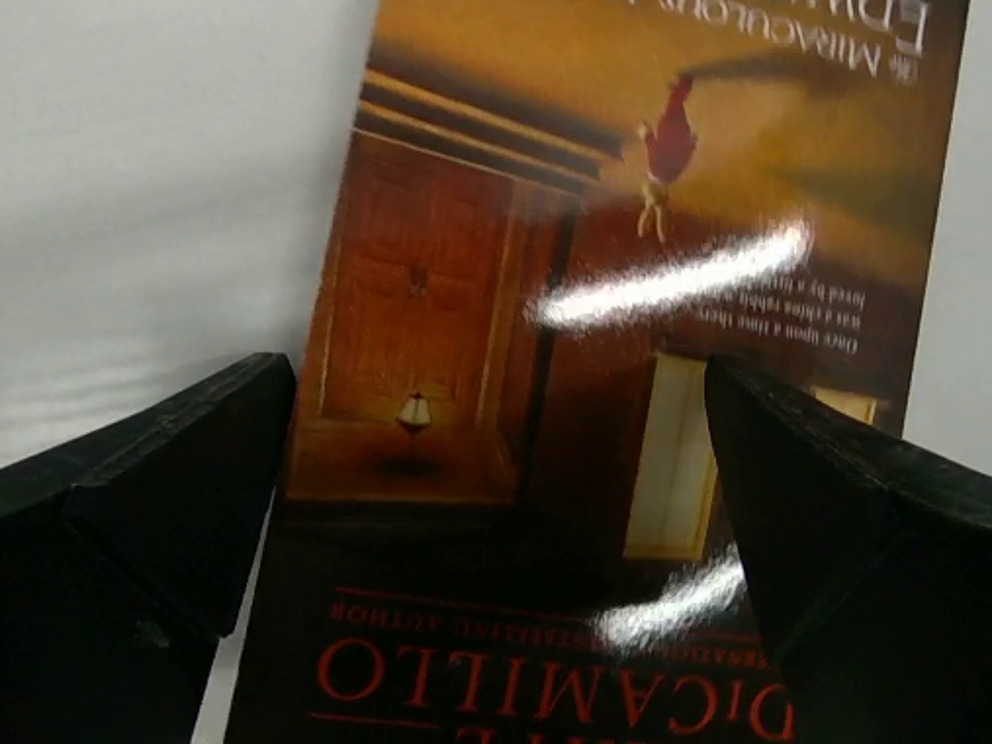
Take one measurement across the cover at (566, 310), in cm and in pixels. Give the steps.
Real size ≈ 12.2 cm
Opposite edges: (325, 261), (908, 381)
Size in the image = √((908 − 325)² + (381 − 261)²) = 595 px
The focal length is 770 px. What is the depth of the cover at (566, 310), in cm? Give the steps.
Distance = focal length × real size ÷ size in the image = 770 × 12.2 ÷ 595 = 15.8 cm
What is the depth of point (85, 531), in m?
0.082
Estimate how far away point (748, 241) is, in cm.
15.4
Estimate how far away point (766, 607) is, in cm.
11.9
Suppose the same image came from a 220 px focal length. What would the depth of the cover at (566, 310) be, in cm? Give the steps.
Distance = focal length × real size ÷ size in the image = 220 × 12.2 ÷ 595 = 4.5 cm
